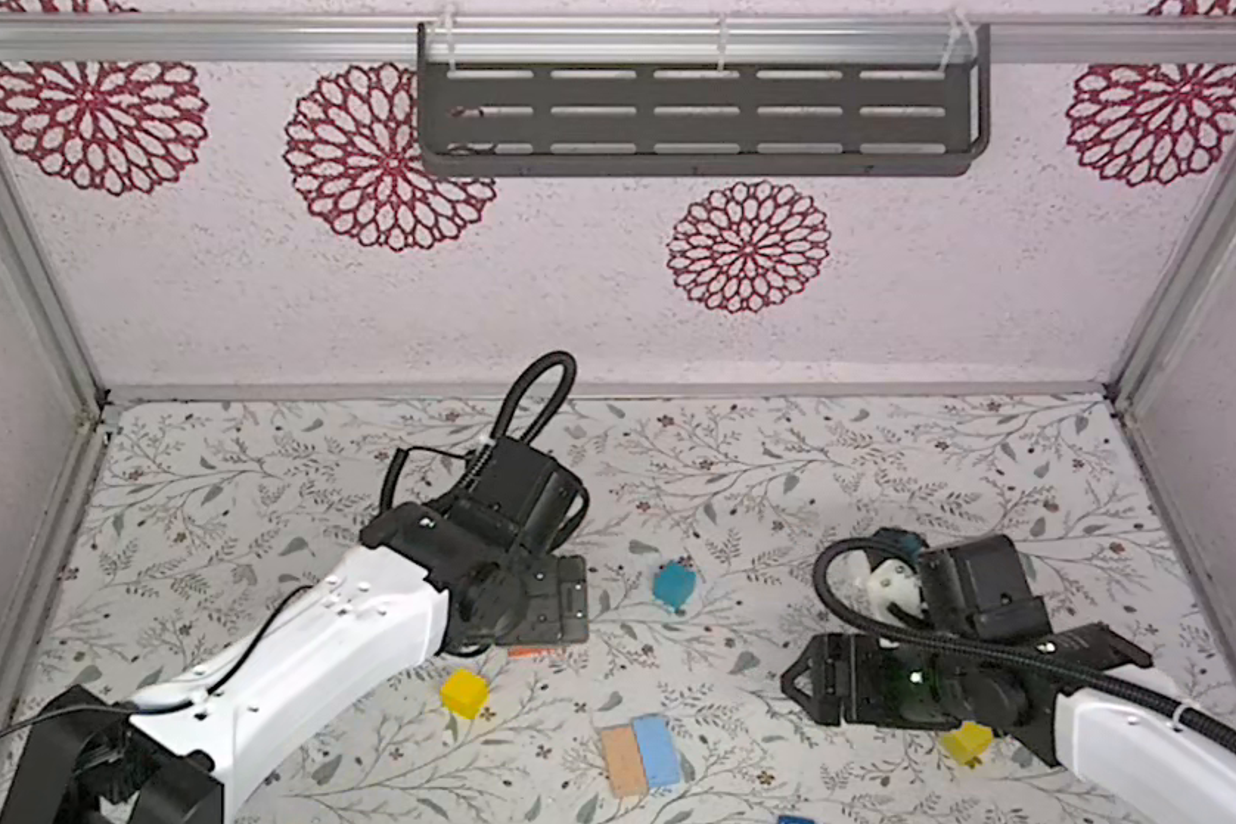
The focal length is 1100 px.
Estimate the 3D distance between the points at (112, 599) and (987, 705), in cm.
80.7
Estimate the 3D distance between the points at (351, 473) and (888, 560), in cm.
59.3
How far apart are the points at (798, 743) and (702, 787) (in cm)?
9.9
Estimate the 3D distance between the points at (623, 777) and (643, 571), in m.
0.224
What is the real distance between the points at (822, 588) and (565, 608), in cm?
19.4
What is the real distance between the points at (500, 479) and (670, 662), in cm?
38.7
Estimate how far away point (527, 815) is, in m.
0.922
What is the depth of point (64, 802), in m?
0.467
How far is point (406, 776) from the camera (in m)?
0.949
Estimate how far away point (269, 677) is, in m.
0.523
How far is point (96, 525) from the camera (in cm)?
112.5
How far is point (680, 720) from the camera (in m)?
0.982
